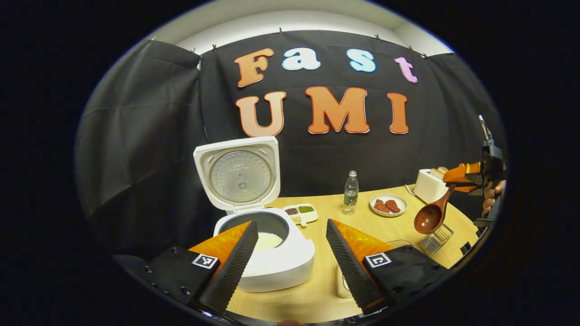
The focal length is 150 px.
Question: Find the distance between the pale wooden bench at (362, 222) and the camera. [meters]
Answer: It's roughly 0.519 m from the lens.

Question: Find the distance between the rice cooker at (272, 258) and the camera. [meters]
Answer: It's roughly 0.212 m from the lens.

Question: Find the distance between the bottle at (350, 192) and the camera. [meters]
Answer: It's roughly 0.558 m from the lens.

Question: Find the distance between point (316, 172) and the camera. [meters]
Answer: It's roughly 0.840 m from the lens.

